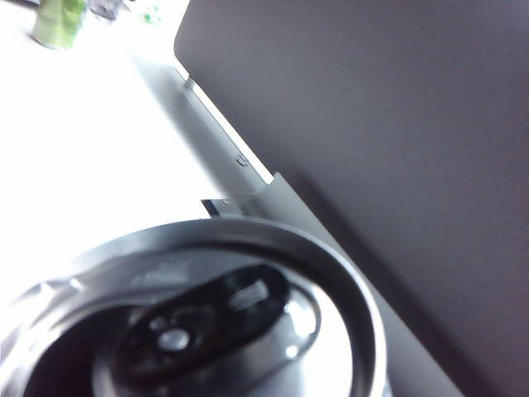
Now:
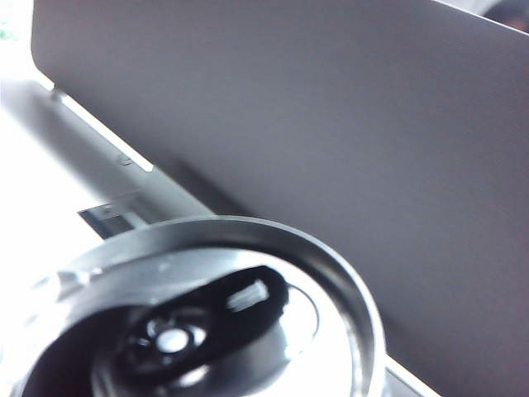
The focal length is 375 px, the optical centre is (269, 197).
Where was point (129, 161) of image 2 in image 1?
[246, 162]
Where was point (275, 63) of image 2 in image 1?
[451, 102]
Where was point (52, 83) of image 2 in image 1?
[187, 74]
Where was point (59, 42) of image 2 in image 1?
[211, 37]
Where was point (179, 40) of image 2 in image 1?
[342, 58]
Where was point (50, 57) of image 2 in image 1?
[196, 49]
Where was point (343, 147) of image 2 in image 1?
[512, 208]
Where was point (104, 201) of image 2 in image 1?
[223, 196]
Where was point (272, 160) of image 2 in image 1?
[415, 200]
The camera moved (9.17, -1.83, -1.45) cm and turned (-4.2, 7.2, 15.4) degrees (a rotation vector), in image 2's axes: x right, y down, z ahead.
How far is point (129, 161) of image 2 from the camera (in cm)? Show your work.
Same point in image 1: (246, 162)
Lens distortion: small
Without the rotation = (246, 162) rotated by (4.2, -7.2, -15.4) degrees = (186, 147)
Shift in x = 186 − 129 = 57 px
Pixels from centre = 186 − 269 = -83 px
Depth = (focal length × move right − pixels from centre × move ahead) / shift = (375 × 9.17 − (-83) × (-1.45)) / 57 = (3438.75 − 120.35) / 57 = 3318.4 / 57 = 58.2 cm
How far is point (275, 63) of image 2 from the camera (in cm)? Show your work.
Same point in image 1: (451, 102)
Lens distortion: small
Without the rotation = (451, 102) rotated by (4.2, -7.2, -15.4) degrees = (366, 39)
Shift in x = 366 − 275 = 91 px
Pixels from centre = 366 − 269 = 97 px
Depth = (focal length × move right − pixels from centre × move ahead) / shift = (375 × 9.17 − 97 × (-1.45)) / 91 = (3438.75 − (-140.65)) / 91 = 3579.4 / 91 = 39.3 cm
